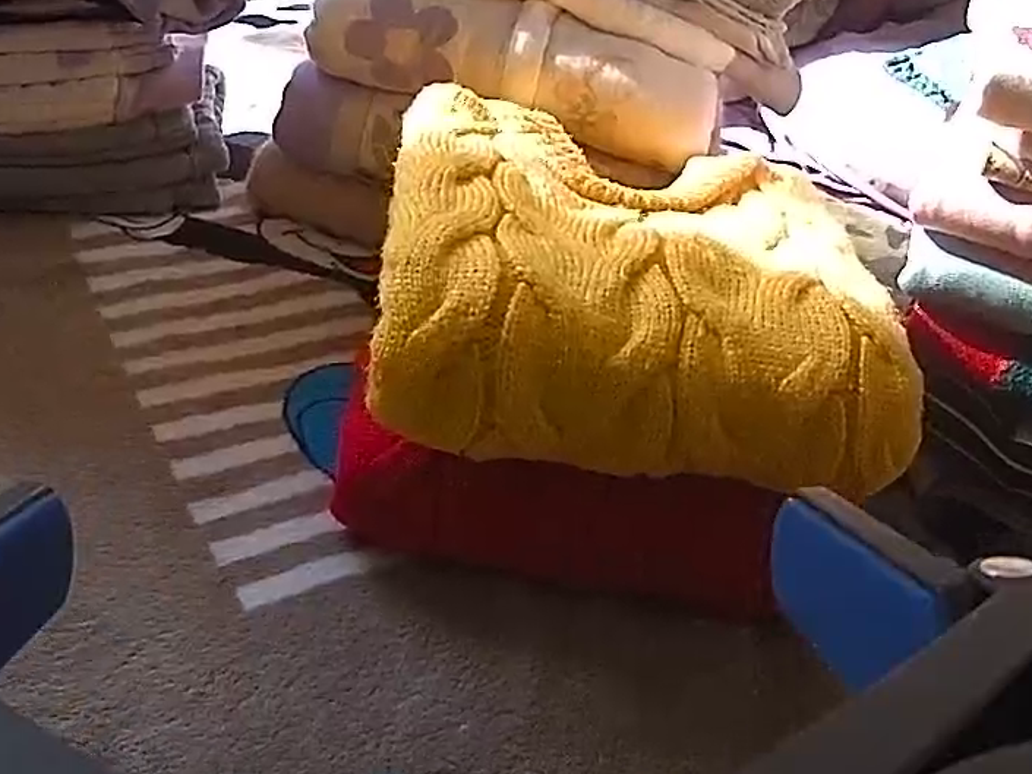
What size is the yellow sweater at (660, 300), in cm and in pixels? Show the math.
True span ≈ 17.5 cm
Edges: (383, 258), (904, 337)
Span in pixels = √((904 − 383)² + (337 − 258)²) = 527 px
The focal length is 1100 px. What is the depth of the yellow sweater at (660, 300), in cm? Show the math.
Distance = focal length × true span ÷ span in pixels = 1100 × 17.5 ÷ 527 = 36.5 cm
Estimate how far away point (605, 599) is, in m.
0.384
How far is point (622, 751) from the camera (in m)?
0.325
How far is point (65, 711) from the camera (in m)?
0.305
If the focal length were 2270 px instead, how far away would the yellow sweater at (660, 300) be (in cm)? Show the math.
Distance = focal length × true span ÷ span in pixels = 2270 × 17.5 ÷ 527 = 75.4 cm
